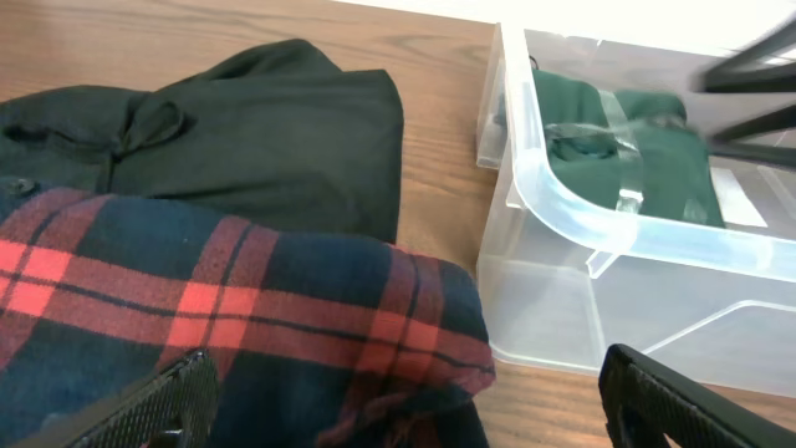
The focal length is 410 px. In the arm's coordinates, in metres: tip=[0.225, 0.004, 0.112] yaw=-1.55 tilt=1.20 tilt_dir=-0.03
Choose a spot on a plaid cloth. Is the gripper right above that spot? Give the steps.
Plaid cloth: at (336, 319)
Spot straight below the gripper: (374, 441)
Gap right in the picture ≈ -0.018 m
Gap up in the picture ≈ 0.045 m
Picture right, in the arm's axes = (cos(yaw), sin(yaw)) = (cos(-1.55), sin(-1.55)) = (0.021, -1.000)
Picture up, in the arm's axes = (-sin(yaw), cos(yaw)) = (1.000, 0.021)
Move = gap right * picture right + gap up * picture up = -0.018 * (0.021, -1.000) + 0.045 * (1.000, 0.021) = (0.045, 0.019) m
New position = tip + move = (0.225, 0.004) + (0.045, 0.019) = (0.270, 0.023) m
Length of the move = sqrt(0.045^2 + 0.019^2) = 0.049 m
Lined up (within 0.02 m)? 0.049 >= 0.02, so no
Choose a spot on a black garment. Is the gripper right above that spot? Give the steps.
Black garment: at (264, 141)
Spot straight below the gripper: (374, 441)
Gap right in the picture ≈ -0.077 m
Gap up in the picture ≈ 0.167 m
Picture right, in the arm's axes = (cos(yaw), sin(yaw)) = (cos(-1.55), sin(-1.55)) = (0.021, -1.000)
Picture up, in the arm's axes = (-sin(yaw), cos(yaw)) = (1.000, 0.021)
Move = gap right * picture right + gap up * picture up = -0.077 * (0.021, -1.000) + 0.167 * (1.000, 0.021) = (0.165, 0.081) m
New position = tip + move = (0.225, 0.004) + (0.165, 0.081) = (0.390, 0.085) m
Length of the move = sqrt(0.165^2 + 0.081^2) = 0.184 m
Lined up (within 0.02 m)? 0.184 >= 0.02, so no
